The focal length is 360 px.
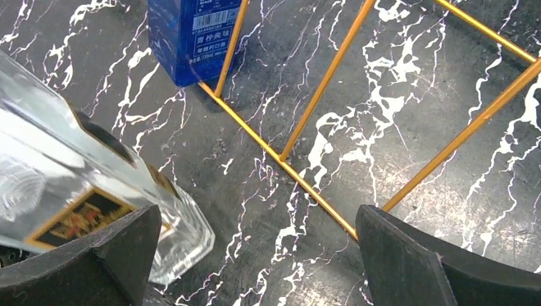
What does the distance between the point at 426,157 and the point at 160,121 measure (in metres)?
0.247

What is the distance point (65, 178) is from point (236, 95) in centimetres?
19.9

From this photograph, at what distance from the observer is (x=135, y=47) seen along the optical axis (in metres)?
0.380

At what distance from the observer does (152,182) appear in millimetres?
211

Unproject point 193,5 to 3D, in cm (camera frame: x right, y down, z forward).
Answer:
(-5.4, -10.3, 25.1)

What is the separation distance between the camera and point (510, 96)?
16.8 cm

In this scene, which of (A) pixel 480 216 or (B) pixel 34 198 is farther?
(A) pixel 480 216

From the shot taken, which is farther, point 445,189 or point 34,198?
point 445,189

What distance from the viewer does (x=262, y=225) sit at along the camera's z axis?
30.6 centimetres

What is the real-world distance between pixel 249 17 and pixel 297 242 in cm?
21.8

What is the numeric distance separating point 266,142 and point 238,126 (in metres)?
0.032

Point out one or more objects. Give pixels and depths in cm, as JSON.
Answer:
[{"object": "bottle", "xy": [12, 163], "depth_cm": 14.2}]

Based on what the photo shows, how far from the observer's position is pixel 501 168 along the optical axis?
0.879 feet

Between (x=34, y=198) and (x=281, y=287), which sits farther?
(x=281, y=287)

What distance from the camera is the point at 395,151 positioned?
29.0 centimetres

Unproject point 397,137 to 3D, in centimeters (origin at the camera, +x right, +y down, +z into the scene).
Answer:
(10.3, -1.2, 29.2)

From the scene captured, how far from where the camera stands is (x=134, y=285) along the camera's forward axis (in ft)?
0.386

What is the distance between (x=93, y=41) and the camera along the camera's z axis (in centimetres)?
39.7
